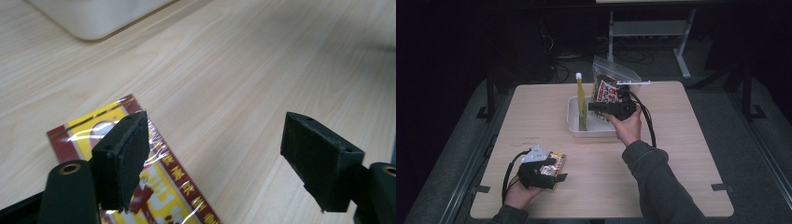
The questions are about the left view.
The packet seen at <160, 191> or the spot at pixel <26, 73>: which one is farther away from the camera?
The spot at pixel <26, 73>
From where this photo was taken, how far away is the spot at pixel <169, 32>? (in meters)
0.230 meters
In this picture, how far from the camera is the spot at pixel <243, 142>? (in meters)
0.170 meters
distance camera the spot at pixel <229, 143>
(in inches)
6.6 inches
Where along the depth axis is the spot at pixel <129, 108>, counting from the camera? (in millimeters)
144 millimeters
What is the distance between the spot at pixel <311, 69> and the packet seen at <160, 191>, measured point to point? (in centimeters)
21.3 centimeters
